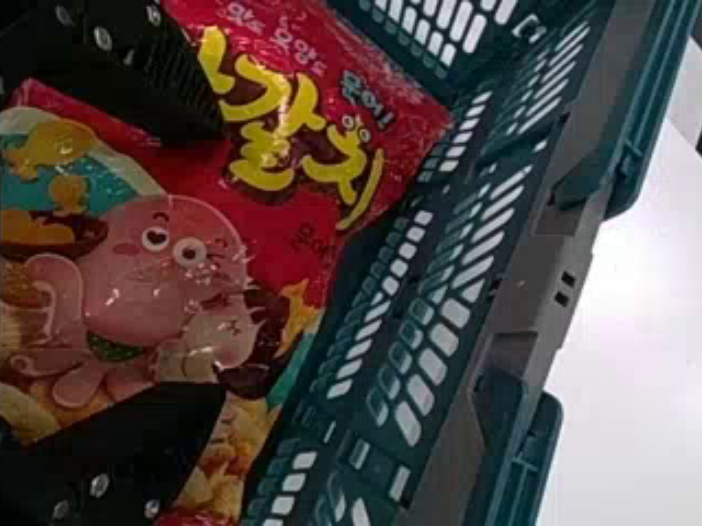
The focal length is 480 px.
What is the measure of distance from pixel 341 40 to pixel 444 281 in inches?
4.86

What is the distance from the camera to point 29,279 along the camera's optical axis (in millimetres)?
155

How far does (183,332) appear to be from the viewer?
169 mm

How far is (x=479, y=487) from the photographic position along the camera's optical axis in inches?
3.97

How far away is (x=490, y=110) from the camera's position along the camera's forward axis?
0.212 m

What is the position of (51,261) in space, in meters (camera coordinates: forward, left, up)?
(0.158, 0.093, 0.000)

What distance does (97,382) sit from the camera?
0.527ft

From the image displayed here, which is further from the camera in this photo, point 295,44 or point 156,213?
point 295,44

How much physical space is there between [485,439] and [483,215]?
0.080 meters

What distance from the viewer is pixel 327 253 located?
0.624ft

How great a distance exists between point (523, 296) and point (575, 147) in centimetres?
4.9

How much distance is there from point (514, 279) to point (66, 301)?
13.7 centimetres

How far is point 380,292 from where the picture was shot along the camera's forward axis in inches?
8.23

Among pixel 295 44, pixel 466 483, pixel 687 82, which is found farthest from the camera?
pixel 687 82

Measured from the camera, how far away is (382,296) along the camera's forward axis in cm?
20.4

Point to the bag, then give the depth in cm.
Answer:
(312, 231), 18.6 cm

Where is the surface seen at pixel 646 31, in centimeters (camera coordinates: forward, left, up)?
(13.0, -8.7, 6.8)

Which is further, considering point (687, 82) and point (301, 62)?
point (687, 82)
